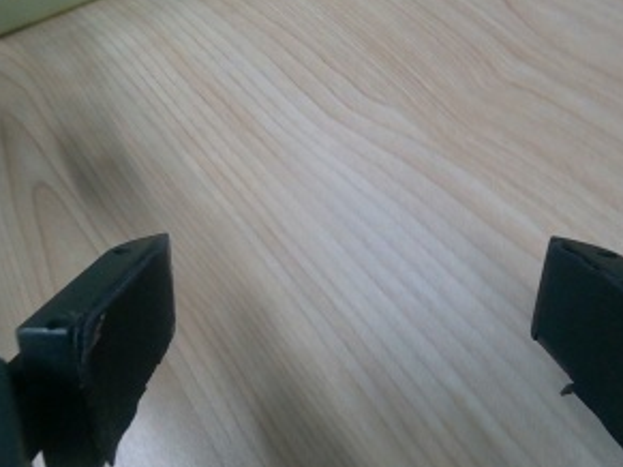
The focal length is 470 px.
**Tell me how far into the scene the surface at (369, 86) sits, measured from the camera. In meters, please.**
0.197 metres

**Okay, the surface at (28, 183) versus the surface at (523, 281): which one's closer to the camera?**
the surface at (523, 281)

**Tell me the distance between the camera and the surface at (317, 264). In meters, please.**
0.151 metres

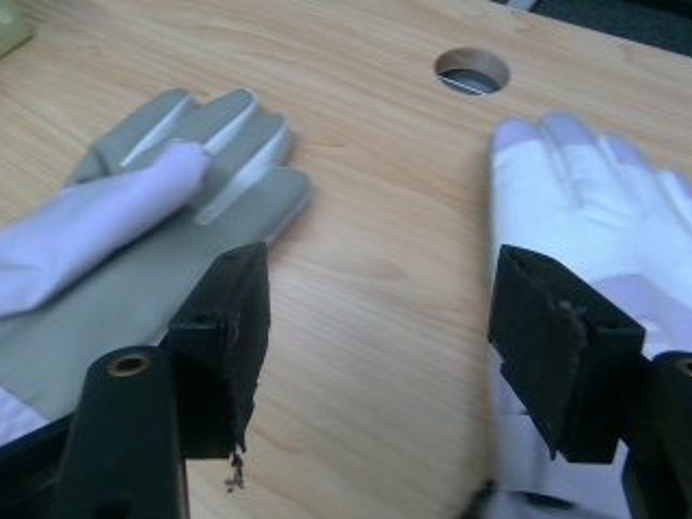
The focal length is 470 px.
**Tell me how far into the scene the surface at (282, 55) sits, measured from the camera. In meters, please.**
0.322 metres

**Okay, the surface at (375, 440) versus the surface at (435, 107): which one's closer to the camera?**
the surface at (375, 440)

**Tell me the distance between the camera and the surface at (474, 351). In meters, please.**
0.211 metres

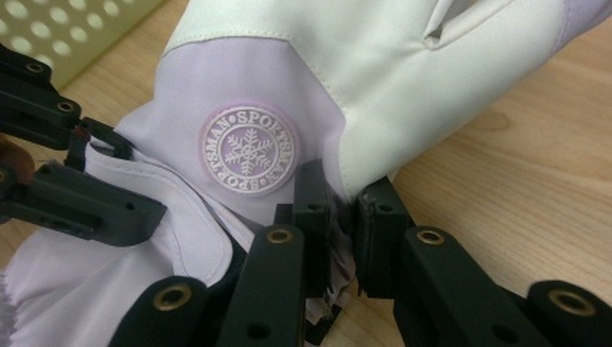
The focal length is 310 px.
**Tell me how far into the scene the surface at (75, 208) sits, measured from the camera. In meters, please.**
0.087 metres

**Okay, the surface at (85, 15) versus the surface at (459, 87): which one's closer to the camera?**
the surface at (459, 87)

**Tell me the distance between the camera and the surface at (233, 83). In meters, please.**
0.083 metres

